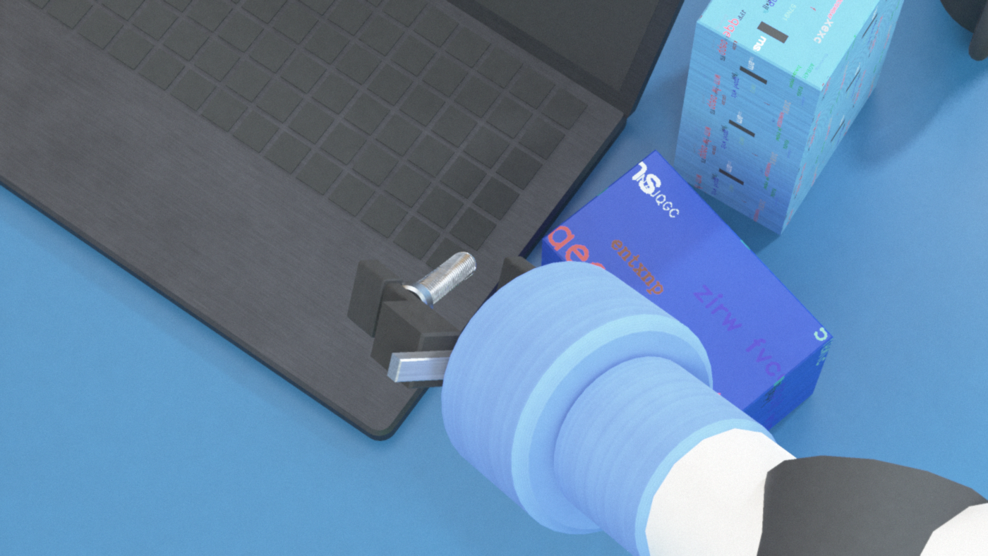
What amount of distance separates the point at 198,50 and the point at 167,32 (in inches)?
0.73

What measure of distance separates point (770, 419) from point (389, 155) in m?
0.222

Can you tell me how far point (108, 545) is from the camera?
45.13 inches

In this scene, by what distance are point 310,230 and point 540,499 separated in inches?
15.68

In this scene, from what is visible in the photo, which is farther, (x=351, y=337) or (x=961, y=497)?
(x=351, y=337)

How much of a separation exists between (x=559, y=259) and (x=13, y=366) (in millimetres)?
266

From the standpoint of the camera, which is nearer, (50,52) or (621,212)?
(621,212)

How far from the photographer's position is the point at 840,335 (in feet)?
3.876

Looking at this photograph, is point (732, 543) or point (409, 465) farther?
point (409, 465)

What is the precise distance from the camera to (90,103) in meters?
1.212

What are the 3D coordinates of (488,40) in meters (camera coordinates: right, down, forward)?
(-0.003, -0.115, 1.223)

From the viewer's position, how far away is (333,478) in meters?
1.157

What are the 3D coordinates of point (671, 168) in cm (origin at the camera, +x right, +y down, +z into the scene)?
(7.9, -4.9, 112.5)

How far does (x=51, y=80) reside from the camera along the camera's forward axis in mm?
1216

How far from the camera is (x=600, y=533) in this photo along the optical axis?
114.8 cm

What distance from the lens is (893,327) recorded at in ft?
3.881

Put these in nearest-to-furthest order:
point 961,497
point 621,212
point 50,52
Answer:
1. point 961,497
2. point 621,212
3. point 50,52

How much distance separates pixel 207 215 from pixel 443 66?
0.135 metres

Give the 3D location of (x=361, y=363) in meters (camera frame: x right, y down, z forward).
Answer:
(-0.061, 0.040, 1.164)

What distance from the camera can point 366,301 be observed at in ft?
2.885

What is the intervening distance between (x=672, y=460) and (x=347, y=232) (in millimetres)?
445

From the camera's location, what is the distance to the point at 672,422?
0.776 meters

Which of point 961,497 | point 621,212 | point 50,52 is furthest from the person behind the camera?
point 50,52
